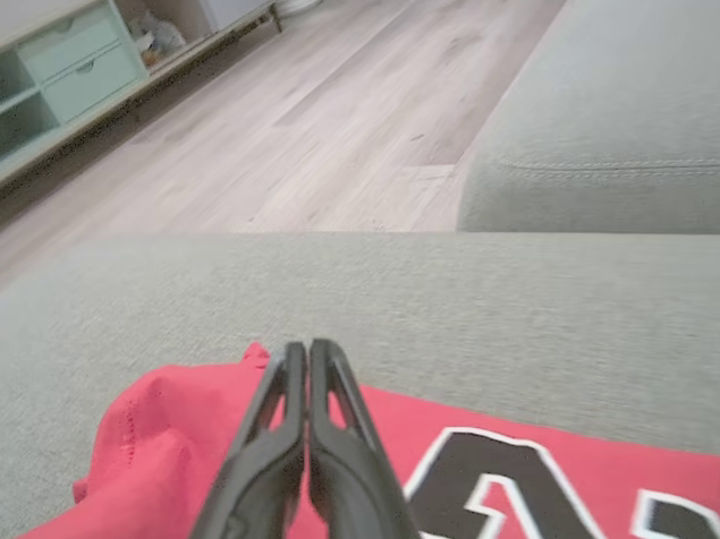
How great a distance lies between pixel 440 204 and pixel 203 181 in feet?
2.551

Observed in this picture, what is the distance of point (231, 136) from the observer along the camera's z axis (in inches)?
72.59

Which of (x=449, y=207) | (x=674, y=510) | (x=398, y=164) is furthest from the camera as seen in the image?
(x=398, y=164)

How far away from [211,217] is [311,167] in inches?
11.24

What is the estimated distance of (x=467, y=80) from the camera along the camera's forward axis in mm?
1580

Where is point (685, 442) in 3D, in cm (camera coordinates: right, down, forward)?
(10.4, 5.6, 18.5)

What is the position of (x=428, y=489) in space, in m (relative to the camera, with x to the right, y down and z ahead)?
(0.019, 0.062, 0.156)

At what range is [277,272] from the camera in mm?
361

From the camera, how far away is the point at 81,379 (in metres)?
0.312

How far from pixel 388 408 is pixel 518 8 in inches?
81.03

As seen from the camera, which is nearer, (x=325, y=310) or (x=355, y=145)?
(x=325, y=310)

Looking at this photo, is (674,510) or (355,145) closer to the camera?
(674,510)

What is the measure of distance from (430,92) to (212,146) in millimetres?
704

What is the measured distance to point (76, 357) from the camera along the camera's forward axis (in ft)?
1.105

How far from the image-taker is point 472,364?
24.1cm

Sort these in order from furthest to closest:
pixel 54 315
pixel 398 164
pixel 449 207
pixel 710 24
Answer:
pixel 398 164 > pixel 449 207 > pixel 710 24 > pixel 54 315

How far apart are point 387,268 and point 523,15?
6.007 feet

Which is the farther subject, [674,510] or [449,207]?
[449,207]

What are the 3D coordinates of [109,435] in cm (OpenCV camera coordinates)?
(-9.9, 6.6, 20.9)

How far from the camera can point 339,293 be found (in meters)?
0.317

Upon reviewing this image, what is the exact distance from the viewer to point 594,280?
0.906 ft

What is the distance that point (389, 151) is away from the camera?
1372 millimetres

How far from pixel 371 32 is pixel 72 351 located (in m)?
2.239
